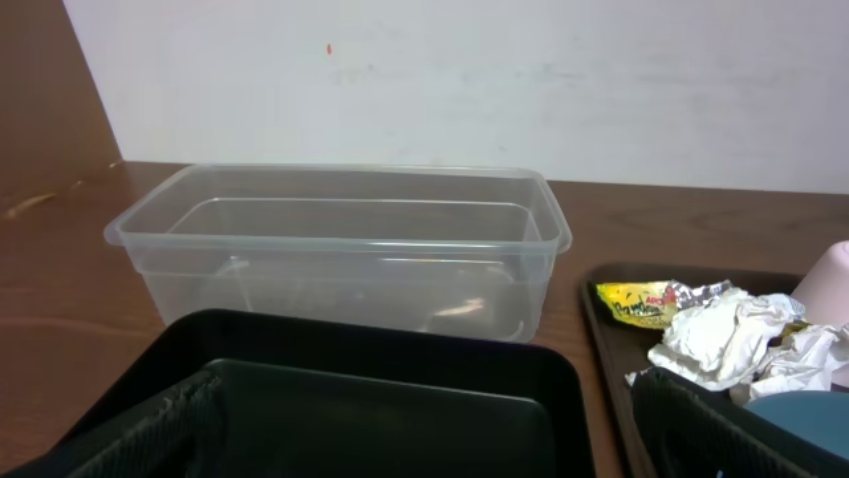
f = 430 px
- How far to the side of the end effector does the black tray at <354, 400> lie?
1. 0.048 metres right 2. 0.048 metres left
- 2. 0.048 metres left
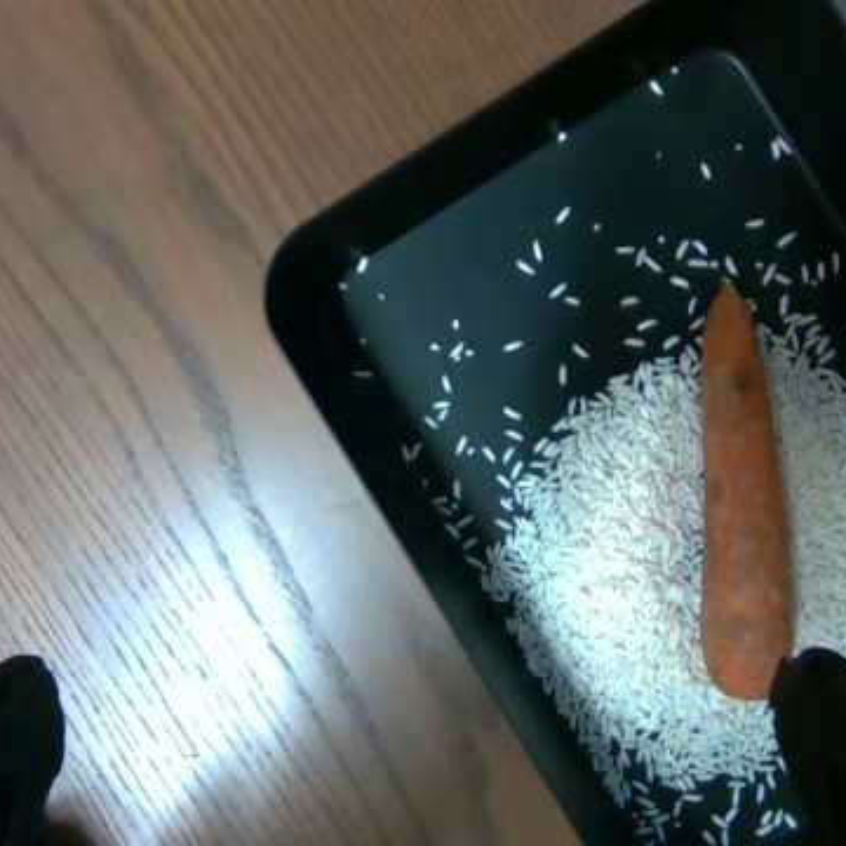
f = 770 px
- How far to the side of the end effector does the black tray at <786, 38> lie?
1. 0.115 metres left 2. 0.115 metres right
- 2. 0.115 metres right
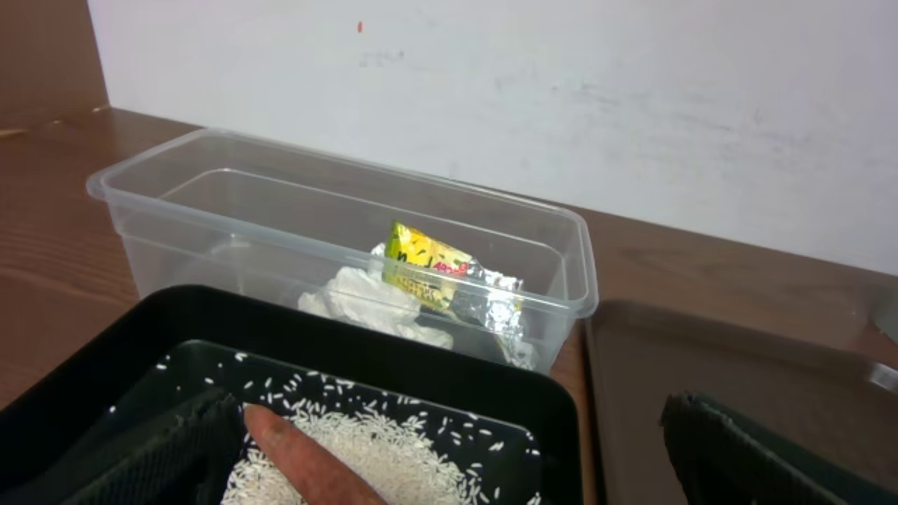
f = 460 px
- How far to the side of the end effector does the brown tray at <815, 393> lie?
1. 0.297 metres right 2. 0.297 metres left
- 1. 0.297 metres right
